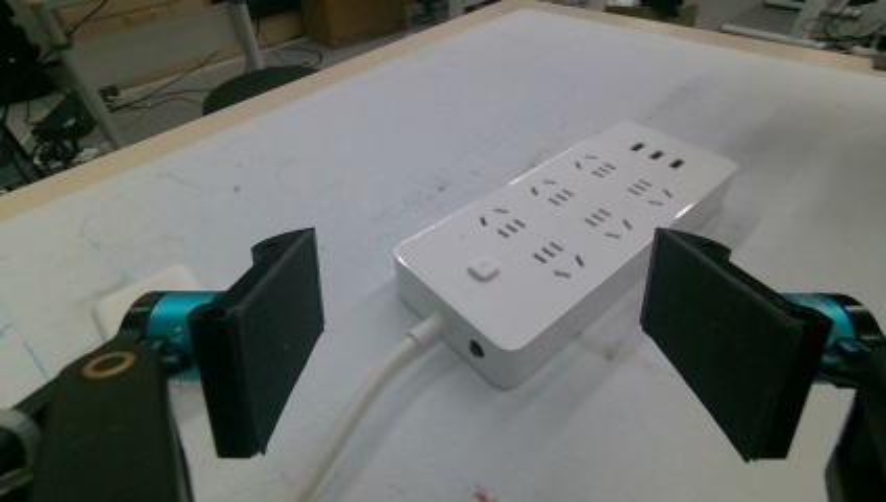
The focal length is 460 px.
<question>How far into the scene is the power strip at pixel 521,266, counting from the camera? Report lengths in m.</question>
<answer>Approximately 0.222 meters.</answer>
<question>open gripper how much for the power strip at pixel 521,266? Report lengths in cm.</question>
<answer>roughly 9.0 centimeters</answer>
